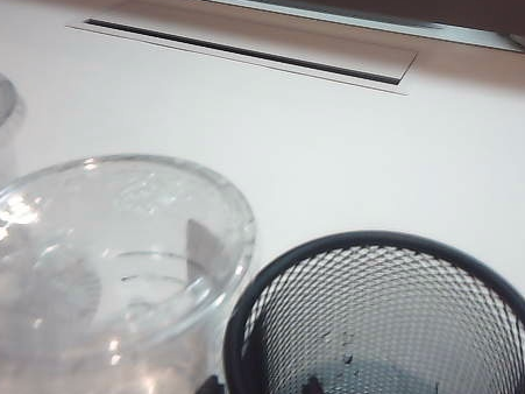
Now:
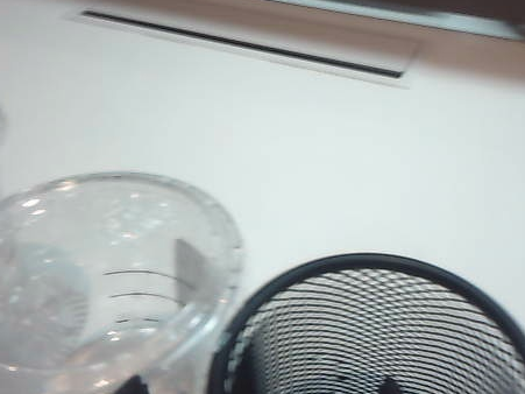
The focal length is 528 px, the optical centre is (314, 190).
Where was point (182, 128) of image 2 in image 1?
[184, 130]
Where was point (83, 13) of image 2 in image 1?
[85, 21]
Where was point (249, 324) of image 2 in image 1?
[265, 294]
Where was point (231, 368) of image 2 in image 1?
[247, 335]
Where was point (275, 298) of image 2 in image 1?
[288, 271]
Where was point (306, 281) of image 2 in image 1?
[318, 256]
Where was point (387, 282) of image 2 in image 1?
[393, 259]
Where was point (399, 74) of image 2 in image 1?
[398, 81]
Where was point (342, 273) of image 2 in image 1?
[351, 249]
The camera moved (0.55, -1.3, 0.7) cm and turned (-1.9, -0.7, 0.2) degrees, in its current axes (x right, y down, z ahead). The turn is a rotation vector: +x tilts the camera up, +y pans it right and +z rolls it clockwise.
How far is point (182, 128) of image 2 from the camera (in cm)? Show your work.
Same point in image 1: (184, 130)
Lens distortion: small
Without the rotation = (184, 130) rotated by (1.9, 0.7, -0.2) degrees = (190, 113)
Disparity in y = 113 − 128 = -15 px
Pixels from centre = 113 − 190 = -77 px
Depth = (focal length × move down − pixels from centre × move ahead) / disparity = (528 × (-1.3) − (-77) × 0.7) / (-15) = (-686.4 − (-53.9)) / (-15) = -632.5 / (-15) = 42.2 cm
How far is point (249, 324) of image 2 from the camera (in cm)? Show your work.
Same point in image 1: (265, 294)
Lens distortion: small
Without the rotation = (265, 294) rotated by (1.9, 0.7, -0.2) degrees = (272, 276)
Disparity in y = 276 − 324 = -48 px
Pixels from centre = 276 − 190 = 86 px
Depth = (focal length × move down − pixels from centre × move ahead) / disparity = (528 × (-1.3) − 86 × 0.7) / (-48) = (-686.4 − 60.2) / (-48) = -746.6 / (-48) = 15.6 cm
